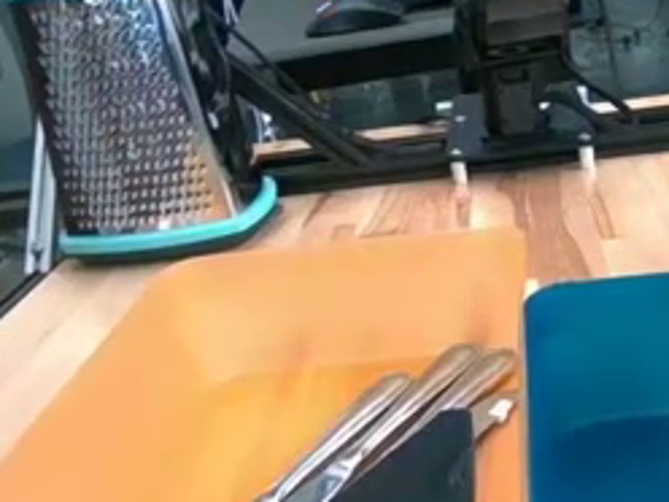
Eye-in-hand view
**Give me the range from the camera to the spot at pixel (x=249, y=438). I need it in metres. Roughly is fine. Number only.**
0.43

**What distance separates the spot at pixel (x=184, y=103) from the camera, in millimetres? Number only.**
672

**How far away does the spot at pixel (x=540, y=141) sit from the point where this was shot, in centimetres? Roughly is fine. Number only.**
73

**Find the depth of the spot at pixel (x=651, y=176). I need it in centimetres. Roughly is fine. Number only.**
65

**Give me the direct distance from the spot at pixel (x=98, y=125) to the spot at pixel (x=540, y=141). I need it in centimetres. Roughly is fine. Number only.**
34

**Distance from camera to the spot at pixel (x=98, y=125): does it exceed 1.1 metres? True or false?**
False.

